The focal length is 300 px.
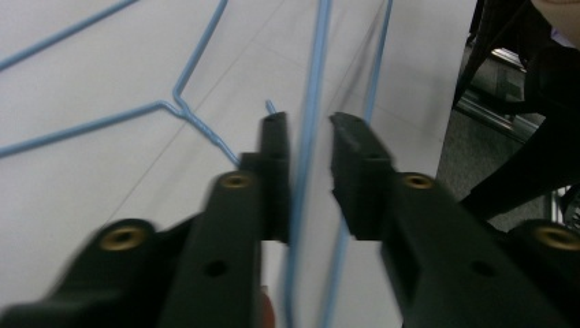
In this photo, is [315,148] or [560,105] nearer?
[315,148]

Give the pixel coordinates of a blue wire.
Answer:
(308, 137)

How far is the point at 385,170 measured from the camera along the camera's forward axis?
0.277ft

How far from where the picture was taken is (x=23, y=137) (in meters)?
0.195

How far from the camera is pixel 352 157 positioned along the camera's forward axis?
0.091 metres

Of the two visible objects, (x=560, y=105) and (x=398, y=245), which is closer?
(x=398, y=245)

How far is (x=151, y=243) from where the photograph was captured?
0.060 m

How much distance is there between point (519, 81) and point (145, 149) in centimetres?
145.8

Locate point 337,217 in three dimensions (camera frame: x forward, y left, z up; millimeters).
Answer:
(218, -35, -39)

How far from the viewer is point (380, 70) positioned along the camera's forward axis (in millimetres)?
292

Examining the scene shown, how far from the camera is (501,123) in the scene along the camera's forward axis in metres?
1.067

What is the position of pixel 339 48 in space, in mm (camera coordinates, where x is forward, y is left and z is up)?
(292, -49, 114)

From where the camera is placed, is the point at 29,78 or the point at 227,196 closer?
the point at 227,196

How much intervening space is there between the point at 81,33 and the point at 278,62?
16.2 cm

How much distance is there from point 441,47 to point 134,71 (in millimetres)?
309

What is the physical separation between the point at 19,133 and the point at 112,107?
58mm

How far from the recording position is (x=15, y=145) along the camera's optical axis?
191mm

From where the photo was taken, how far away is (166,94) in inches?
9.08
